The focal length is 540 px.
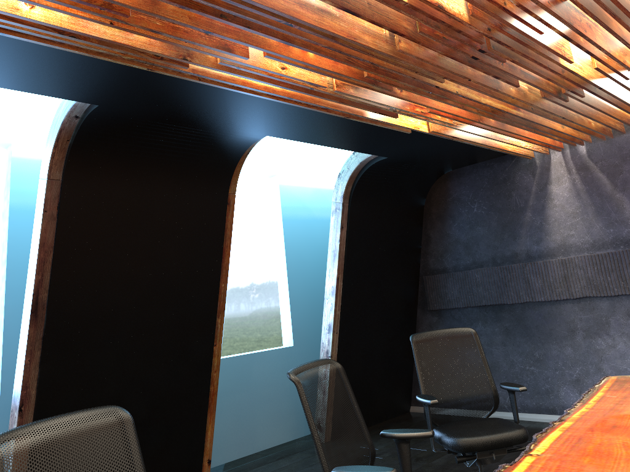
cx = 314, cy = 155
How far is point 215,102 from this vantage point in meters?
3.99

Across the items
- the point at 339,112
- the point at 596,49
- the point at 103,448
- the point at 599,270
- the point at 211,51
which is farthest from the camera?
the point at 599,270

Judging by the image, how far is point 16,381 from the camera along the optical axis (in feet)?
13.3

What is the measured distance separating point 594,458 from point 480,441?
5.02ft

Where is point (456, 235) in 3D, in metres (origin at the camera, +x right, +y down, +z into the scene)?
(1.86, 1.06, 7.09)

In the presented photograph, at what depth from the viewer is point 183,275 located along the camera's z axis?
4862mm

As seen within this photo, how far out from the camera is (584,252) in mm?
5945

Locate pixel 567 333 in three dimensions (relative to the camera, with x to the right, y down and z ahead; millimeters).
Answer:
(2797, 1976, 5975)

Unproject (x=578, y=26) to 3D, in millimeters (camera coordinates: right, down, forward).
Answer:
(1569, -765, 3212)

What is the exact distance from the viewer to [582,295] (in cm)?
589

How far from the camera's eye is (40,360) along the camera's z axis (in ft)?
13.3

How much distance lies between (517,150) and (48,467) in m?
5.38

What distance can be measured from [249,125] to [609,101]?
3.04 metres

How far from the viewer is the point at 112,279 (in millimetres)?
4412

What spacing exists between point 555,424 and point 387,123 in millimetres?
2509

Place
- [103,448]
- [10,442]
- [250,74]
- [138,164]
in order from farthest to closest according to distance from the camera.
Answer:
[138,164]
[250,74]
[103,448]
[10,442]

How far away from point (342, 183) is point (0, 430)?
158 inches

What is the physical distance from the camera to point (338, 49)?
313 cm

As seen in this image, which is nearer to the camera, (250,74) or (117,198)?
(250,74)

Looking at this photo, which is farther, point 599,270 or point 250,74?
point 599,270

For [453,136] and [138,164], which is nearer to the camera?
[138,164]

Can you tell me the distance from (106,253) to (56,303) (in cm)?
50

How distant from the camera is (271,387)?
252 inches
